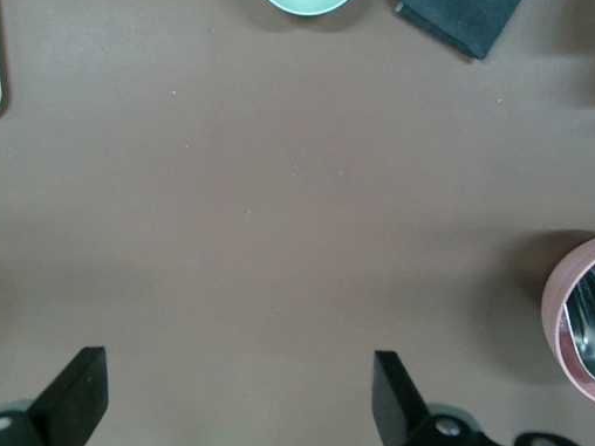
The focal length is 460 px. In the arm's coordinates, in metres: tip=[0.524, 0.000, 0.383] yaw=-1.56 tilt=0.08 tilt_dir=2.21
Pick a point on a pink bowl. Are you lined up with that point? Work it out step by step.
Pink bowl: pixel (570, 269)
Going straight down, the gripper lands at: (281, 194)
Error right in the picture: about 0.304 m
Error up in the picture: about -0.070 m
Picture right, in the arm's axes = (cos(yaw), sin(yaw)) = (cos(-1.56), sin(-1.56)) = (0.011, -1.000)
Picture up, in the arm's axes = (-sin(yaw), cos(yaw)) = (1.000, 0.011)
Move = error right * picture right + error up * picture up = 0.304 * (0.011, -1.000) + (-0.070) * (1.000, 0.011) = (-0.067, -0.305) m
New position = tip + move = (0.524, 0.000) + (-0.067, -0.305) = (0.457, -0.305) m
Length of the move = sqrt((-0.067)^2 + (-0.305)^2) = 0.312 m
Lined up (within 0.02 m)? 0.312 >= 0.02, so no
